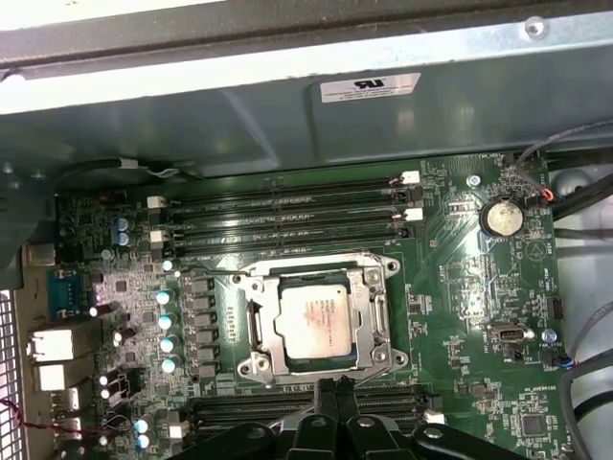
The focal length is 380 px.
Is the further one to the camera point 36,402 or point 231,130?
point 36,402

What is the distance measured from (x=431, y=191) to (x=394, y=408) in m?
0.130

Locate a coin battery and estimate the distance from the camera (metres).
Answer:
[500, 217], 0.217 metres

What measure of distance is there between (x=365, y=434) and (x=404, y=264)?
0.139 metres

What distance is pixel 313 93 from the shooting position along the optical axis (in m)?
0.120

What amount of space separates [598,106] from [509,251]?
0.090 metres

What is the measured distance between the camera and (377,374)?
22.1 cm

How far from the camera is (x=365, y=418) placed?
4.38 inches

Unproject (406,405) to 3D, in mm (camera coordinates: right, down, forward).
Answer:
(59, 99, 220)

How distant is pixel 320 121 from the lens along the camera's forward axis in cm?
14.9

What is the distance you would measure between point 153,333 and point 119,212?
0.260 ft

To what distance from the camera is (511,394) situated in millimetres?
221

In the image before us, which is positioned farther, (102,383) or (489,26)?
(102,383)

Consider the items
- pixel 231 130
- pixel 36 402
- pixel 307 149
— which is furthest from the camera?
pixel 36 402

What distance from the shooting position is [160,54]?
84mm

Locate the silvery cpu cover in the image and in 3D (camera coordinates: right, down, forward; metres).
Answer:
(373, 305), at (0.040, 0.040, 0.221)

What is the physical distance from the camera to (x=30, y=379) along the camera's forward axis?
0.689 feet

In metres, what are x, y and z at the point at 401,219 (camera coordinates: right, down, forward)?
(0.056, -0.009, 0.220)

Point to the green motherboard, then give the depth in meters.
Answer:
(460, 288), 0.224 meters

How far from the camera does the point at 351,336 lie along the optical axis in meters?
0.221
